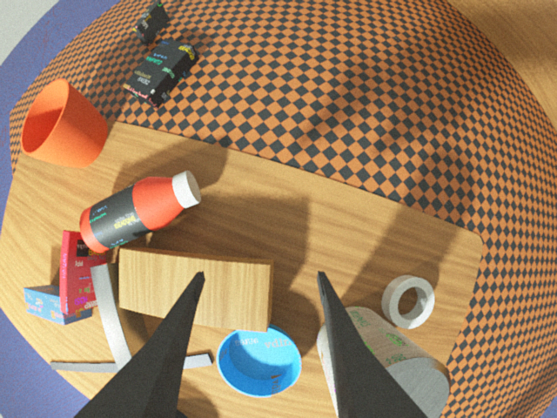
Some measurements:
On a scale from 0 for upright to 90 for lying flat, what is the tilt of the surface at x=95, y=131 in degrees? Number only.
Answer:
8
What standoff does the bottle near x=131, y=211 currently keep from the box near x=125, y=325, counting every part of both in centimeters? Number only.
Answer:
1.3
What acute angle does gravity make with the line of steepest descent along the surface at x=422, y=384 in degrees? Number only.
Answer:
90
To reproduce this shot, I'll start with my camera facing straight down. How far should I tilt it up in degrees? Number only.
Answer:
8
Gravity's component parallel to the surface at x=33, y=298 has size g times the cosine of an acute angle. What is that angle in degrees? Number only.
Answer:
90
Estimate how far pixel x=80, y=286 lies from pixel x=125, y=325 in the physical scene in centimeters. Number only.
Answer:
6.2
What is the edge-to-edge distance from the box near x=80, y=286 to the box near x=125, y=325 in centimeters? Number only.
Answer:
1.2
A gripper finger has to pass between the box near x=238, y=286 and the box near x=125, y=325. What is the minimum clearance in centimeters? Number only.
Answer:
1.0
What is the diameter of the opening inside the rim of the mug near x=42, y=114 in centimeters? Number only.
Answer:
8.5
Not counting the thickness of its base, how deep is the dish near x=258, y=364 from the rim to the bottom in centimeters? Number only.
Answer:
2.4
